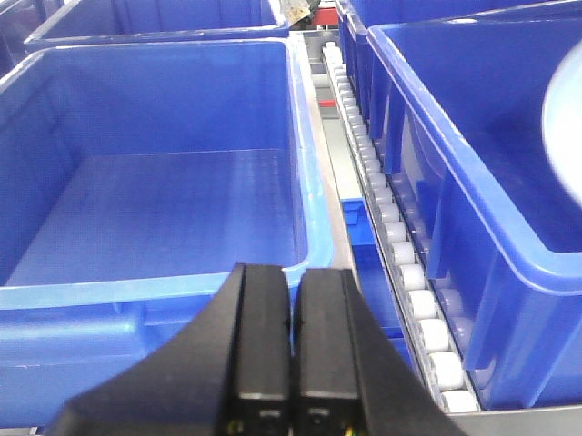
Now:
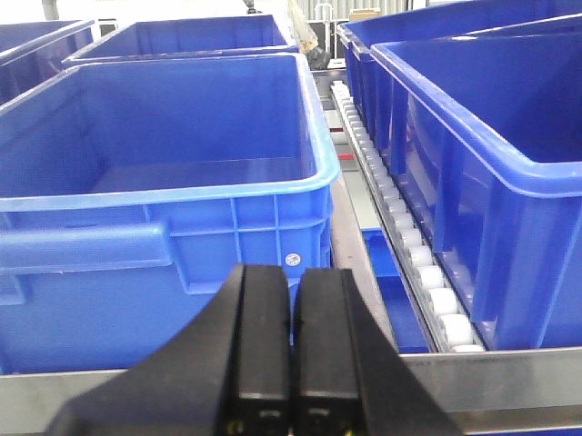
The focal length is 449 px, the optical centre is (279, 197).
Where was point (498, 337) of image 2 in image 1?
[491, 389]
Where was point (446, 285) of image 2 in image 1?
[437, 315]
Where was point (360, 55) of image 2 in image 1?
[356, 36]
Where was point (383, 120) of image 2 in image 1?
[378, 109]
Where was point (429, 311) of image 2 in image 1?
[420, 344]
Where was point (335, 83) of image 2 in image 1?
[327, 45]
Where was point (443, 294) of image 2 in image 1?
[434, 326]
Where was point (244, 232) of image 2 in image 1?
hidden
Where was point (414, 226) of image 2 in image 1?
[407, 236]
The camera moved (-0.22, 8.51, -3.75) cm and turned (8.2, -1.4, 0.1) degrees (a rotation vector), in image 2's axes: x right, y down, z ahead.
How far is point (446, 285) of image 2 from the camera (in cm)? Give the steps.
Match in image 1: (437, 315)
Lens distortion: small
With the camera's turn undone = (437, 315) rotated by (-8.2, 1.4, -0.1) degrees = (458, 388)
Disparity in y = 388 - 285 = 103 px
Pixels from centre = 388 - 197 = 191 px
Depth = (focal length · move down - pixels from centre · move ahead) / disparity = (449 · 8.51 - 191 · (-3.75)) / 103 = (3820.99 - (-716.25)) / 103 = 4537.24 / 103 = 44.1 cm
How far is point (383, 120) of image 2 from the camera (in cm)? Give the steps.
Match in image 1: (378, 109)
Lens distortion: small
With the camera's turn undone = (378, 109) rotated by (-8.2, 1.4, -0.1) degrees = (388, 174)
Disparity in y = 174 - 120 = 54 px
Pixels from centre = 174 - 197 = -23 px
Depth = (focal length · move down - pixels from centre · move ahead) / disparity = (449 · 8.51 - (-23) · (-3.75)) / 54 = (3820.99 - 86.25) / 54 = 3734.74 / 54 = 69.2 cm
